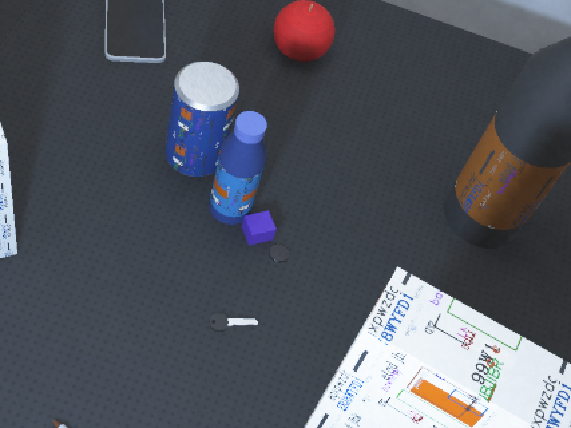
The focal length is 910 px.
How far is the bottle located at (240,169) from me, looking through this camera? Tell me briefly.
That's 88.4 centimetres.

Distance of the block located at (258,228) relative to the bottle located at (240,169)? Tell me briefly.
The distance is about 8.6 centimetres.

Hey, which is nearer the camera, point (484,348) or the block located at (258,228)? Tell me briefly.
Point (484,348) is nearer the lens.

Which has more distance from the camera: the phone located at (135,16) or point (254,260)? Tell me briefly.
The phone located at (135,16), by depth.

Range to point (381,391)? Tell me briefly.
It's about 63.0 centimetres away.

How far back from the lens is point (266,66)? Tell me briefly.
Estimated at 110.0 centimetres.

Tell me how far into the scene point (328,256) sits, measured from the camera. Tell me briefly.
Close to 96.9 centimetres.

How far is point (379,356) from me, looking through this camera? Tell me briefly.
It's 59.9 centimetres away.

